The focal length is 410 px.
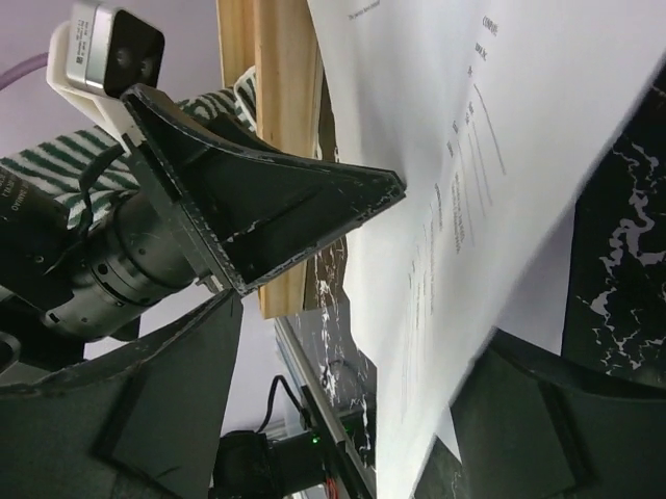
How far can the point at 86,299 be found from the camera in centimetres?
21.7

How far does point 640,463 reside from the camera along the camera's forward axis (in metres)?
0.05

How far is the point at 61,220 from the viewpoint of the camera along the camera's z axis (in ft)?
0.68

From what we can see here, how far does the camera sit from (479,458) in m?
0.10

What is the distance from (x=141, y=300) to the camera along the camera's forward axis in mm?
223

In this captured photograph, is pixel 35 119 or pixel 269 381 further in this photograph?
pixel 269 381

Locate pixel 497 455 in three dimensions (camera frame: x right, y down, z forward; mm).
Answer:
(35, 45, 89)

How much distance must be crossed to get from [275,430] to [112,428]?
85.6 cm

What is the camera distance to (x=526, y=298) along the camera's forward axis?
15.9 centimetres

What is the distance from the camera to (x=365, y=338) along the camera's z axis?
332 mm

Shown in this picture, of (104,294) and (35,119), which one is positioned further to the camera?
(35,119)

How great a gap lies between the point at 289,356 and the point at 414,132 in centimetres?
53.4

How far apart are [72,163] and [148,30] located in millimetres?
265

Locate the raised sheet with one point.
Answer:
[489,208]

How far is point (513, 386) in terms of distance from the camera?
81 mm

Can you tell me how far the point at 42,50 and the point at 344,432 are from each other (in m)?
0.60

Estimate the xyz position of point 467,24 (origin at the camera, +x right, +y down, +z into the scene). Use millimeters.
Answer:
(52, -92, 162)
